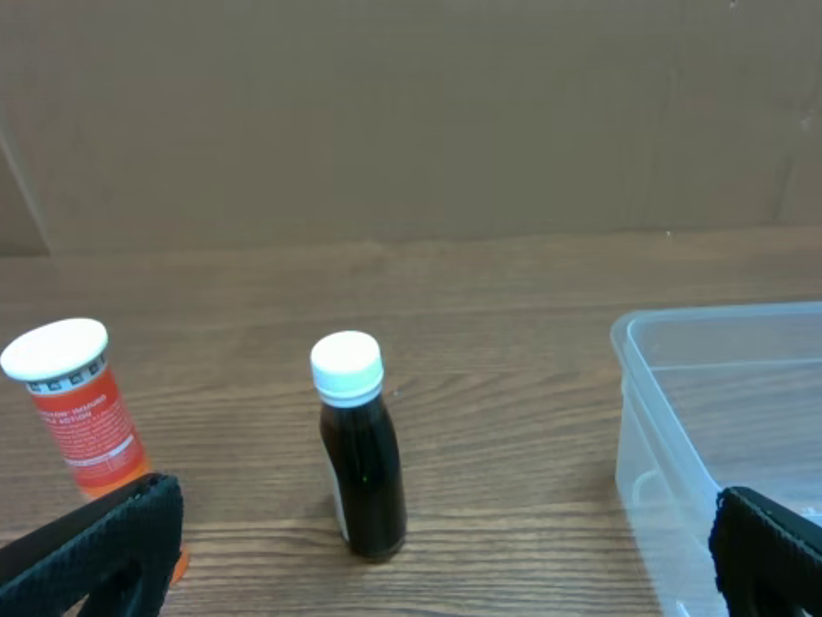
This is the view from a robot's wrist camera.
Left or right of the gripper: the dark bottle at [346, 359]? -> Left.
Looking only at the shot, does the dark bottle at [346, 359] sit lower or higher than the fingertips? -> Higher.
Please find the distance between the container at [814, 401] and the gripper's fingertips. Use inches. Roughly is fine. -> 12in.
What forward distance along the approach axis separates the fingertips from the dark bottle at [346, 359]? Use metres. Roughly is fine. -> 0.13m.
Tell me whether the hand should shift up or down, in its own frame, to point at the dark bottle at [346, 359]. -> Down.
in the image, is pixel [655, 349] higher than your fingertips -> Yes.
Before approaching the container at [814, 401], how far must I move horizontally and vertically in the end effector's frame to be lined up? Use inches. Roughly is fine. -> 8in right; 4in down.
